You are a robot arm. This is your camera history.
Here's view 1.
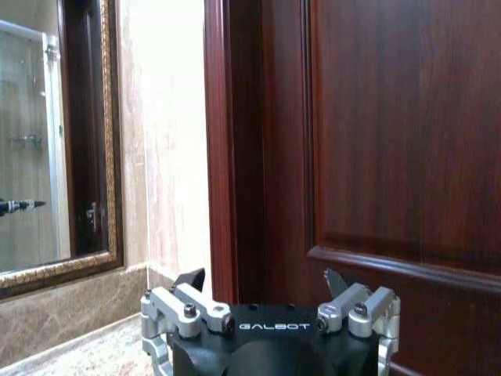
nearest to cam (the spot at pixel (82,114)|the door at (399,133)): The door at (399,133)
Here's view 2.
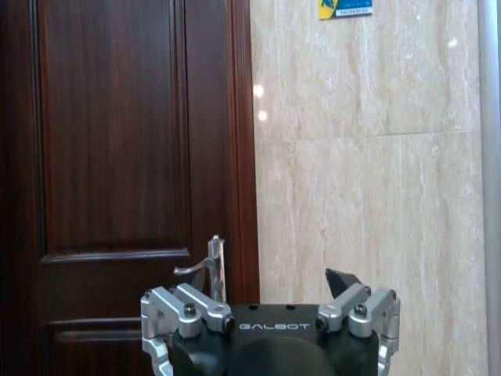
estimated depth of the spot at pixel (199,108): 0.692 metres
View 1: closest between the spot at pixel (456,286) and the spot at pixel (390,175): The spot at pixel (456,286)
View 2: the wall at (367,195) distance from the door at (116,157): 0.655 metres
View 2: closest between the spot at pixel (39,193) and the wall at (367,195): The wall at (367,195)
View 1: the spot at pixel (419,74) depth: 0.405 metres
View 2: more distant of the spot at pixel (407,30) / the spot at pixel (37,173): The spot at pixel (37,173)
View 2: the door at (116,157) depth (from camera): 0.708 metres
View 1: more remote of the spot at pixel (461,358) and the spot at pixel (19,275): The spot at pixel (19,275)
